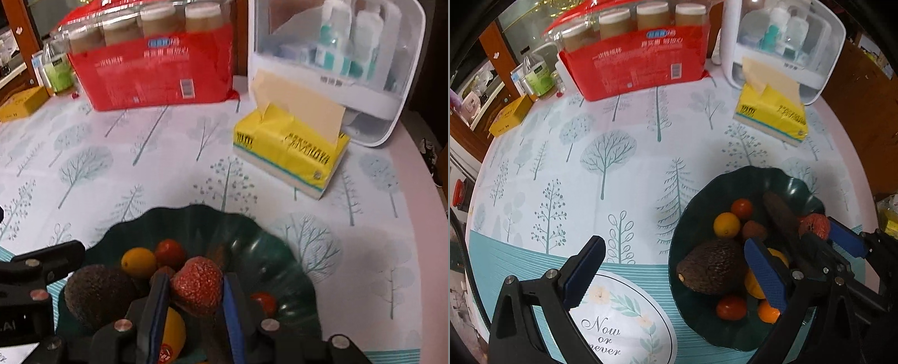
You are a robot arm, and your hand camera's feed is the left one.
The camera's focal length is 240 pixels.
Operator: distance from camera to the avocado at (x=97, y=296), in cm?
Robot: 14.3 centimetres
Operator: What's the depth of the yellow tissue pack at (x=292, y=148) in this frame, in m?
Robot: 0.263 metres
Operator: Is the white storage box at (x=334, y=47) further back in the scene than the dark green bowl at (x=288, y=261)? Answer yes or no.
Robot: Yes
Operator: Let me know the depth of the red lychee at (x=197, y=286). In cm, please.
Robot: 10.7 centimetres
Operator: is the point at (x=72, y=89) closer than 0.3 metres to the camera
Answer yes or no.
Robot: No
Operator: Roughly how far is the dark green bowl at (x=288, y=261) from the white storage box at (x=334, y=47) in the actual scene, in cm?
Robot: 30.1 centimetres
